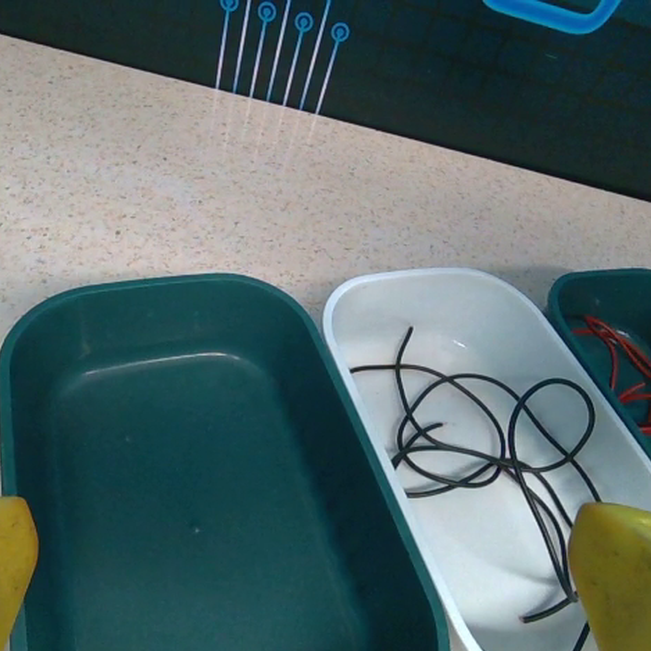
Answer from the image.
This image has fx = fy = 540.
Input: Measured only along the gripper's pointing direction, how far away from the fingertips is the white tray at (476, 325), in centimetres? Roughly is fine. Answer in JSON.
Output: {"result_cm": 29}
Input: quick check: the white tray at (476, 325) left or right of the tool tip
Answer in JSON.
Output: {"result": "right"}
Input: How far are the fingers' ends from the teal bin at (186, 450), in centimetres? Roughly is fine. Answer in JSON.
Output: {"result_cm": 23}
